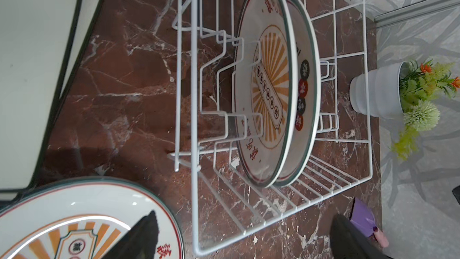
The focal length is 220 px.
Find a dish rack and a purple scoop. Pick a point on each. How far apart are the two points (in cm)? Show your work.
Dish rack: at (234, 208), depth ≈ 33.4 cm
Purple scoop: at (361, 216), depth ≈ 55.5 cm
Gap in the image plane ≈ 33.2 cm
Depth gap = 55.5 − 33.4 = 22.1 cm
Total distance = √(gap in the image plane² + depth gap²) = √(33.2² + 22.1²) = 39.9 cm
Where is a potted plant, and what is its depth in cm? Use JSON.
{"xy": [405, 84], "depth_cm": 49.0}
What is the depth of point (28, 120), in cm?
16.4
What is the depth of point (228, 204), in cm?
32.8
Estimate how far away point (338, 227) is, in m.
0.085
